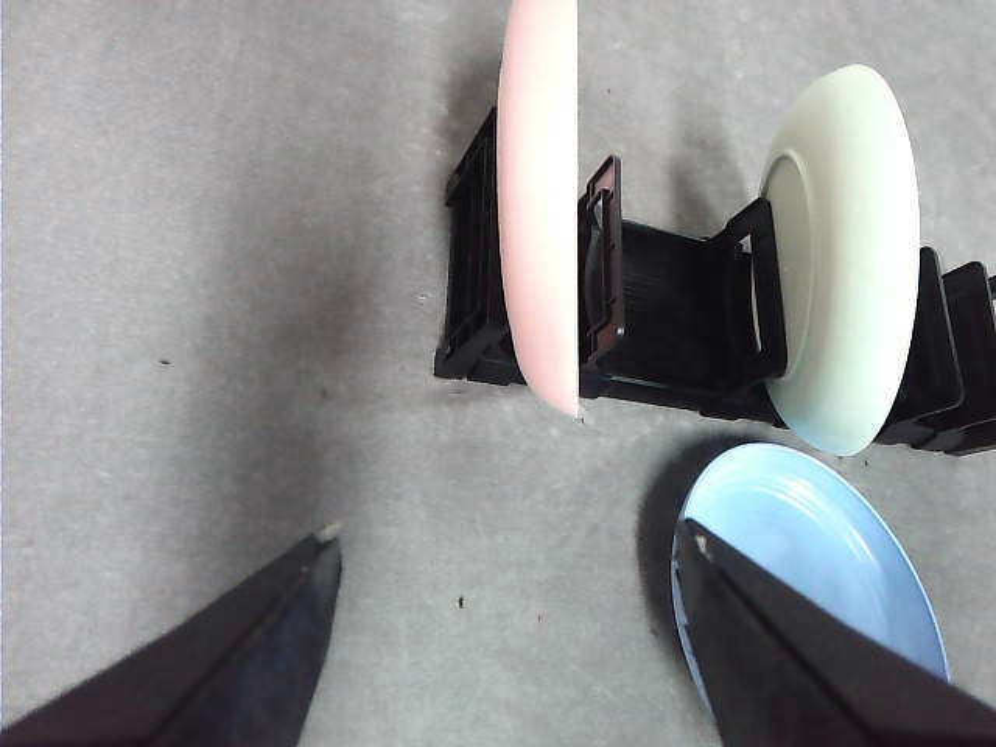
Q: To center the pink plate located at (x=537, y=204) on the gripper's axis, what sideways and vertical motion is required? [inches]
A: Right by 0.3in; up by 1.6in
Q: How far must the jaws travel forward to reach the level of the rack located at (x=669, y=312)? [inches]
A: Approx. 12.8in
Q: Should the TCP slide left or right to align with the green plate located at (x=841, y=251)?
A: Right
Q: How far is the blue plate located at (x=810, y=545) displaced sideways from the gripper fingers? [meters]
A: Right by 0.184m
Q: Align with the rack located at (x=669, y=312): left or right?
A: Right
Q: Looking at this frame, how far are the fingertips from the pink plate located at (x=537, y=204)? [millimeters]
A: Approx. 145mm
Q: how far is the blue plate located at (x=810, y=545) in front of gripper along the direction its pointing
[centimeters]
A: Approx. 26.9cm
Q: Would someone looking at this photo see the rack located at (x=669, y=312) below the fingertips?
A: No
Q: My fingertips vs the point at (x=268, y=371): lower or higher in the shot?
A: Lower
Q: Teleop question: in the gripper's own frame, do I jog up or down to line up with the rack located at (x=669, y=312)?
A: Down
